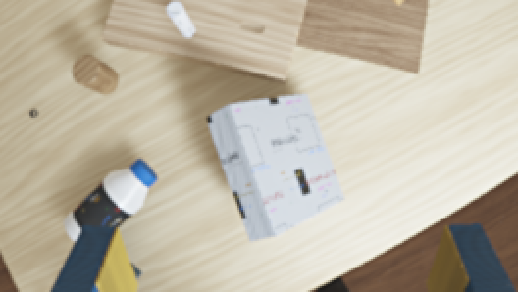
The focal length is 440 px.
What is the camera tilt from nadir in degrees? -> 4
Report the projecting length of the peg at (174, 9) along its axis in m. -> 0.06
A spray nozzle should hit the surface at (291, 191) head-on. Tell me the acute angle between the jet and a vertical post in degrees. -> 49
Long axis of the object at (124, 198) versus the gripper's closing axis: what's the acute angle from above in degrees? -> 41
